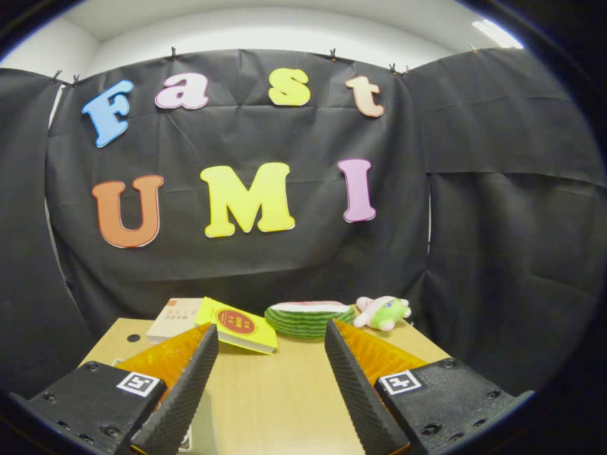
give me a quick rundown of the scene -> A gripper with two fingers is facing a light tabletop with a couple of books and some soft-looking toys at the back. Behind it hangs a dark curtain with big colorful letters on it.
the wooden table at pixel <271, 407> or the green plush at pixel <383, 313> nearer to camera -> the wooden table
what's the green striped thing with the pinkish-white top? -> It looks like a toy or cushion shaped like a watermelon slice.
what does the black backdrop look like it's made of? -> Fabric, like a cloth sheet
